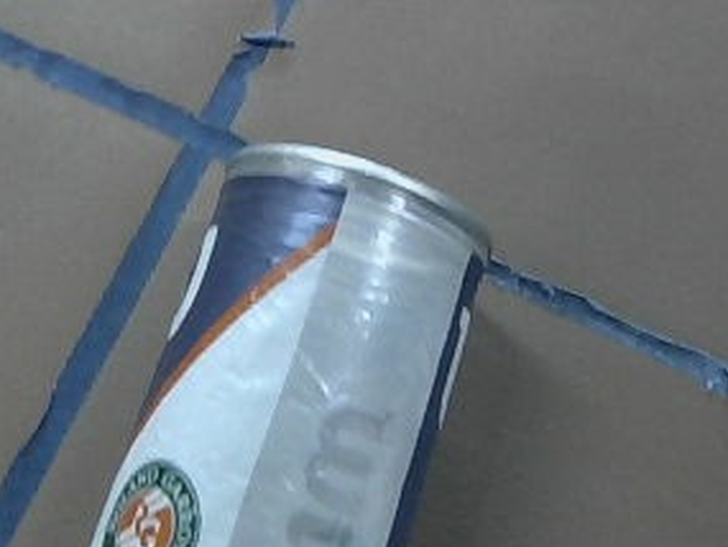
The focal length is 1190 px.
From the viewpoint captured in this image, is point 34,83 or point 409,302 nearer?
point 409,302

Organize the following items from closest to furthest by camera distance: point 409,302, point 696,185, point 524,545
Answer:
point 409,302 < point 524,545 < point 696,185

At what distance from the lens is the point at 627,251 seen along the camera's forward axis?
0.36 m

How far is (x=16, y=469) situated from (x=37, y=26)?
0.14 metres

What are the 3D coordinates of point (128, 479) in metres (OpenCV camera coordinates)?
(-0.054, 0.048, 0.280)

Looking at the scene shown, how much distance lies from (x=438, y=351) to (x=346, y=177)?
0.156ft

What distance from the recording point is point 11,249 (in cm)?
35.8

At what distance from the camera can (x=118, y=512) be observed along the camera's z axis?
0.911ft

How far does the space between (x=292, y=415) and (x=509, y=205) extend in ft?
0.40

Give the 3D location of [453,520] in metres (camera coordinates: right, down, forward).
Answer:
(0.025, 0.070, 0.341)

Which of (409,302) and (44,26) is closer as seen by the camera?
(409,302)

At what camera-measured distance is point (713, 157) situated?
0.37 m

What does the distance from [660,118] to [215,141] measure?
0.14 metres

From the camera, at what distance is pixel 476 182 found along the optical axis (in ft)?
1.20

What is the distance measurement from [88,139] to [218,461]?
0.14 m

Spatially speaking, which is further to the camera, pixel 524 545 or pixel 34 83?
pixel 34 83

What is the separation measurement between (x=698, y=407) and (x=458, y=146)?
0.349 feet

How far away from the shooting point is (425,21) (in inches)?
14.94

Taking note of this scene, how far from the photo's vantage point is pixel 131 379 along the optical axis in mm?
349

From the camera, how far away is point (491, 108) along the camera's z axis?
373 millimetres

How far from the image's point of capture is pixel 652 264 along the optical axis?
361mm

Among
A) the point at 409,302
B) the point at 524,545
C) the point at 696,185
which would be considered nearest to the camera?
the point at 409,302

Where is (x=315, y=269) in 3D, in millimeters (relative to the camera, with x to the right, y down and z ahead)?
(-11, -1, 279)
